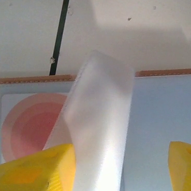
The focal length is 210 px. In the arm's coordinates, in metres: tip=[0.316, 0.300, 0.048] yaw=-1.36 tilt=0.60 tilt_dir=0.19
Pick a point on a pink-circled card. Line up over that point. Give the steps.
Pink-circled card: pixel (29, 125)
Where the gripper would land: (120, 143)
Error right in the image ≈ -0.055 m
Error up in the image ≈ 0.011 m
Image right, in the arm's axes = (cos(yaw), sin(yaw)) = (cos(-1.36), sin(-1.36)) = (0.209, -0.978)
Image up, in the arm's axes = (-sin(yaw), cos(yaw)) = (0.978, 0.209)
Move = error right × image right + error up × image up = -0.055 × (0.209, -0.978) + 0.011 × (0.978, 0.209) = (-0.001, 0.056) m
Target = tip + move = (0.316, 0.300) + (-0.001, 0.056) = (0.315, 0.356) m
Distance to move = √((-0.001)² + 0.056²) = 0.056 m
Already lined up (within 0.02 m)? 0.056 ≥ 0.02, so no
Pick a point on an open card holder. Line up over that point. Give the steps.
Open card holder: pixel (179, 108)
Where the gripper would land: (120, 143)
Error right in the image ≈ 0.037 m
Error up in the image ≈ 0.020 m
Image right, in the arm's axes = (cos(yaw), sin(yaw)) = (cos(-1.36), sin(-1.36)) = (0.209, -0.978)
Image up, in the arm's axes = (-sin(yaw), cos(yaw)) = (0.978, 0.209)
Move = error right × image right + error up × image up = 0.037 × (0.209, -0.978) + 0.020 × (0.978, 0.209) = (0.027, -0.032) m
Target = tip + move = (0.316, 0.300) + (0.027, -0.032) = (0.343, 0.268) m
Distance to move = √(0.027² + (-0.032)²) = 0.042 m
Already lined up (within 0.02 m)? 0.042 ≥ 0.02, so no
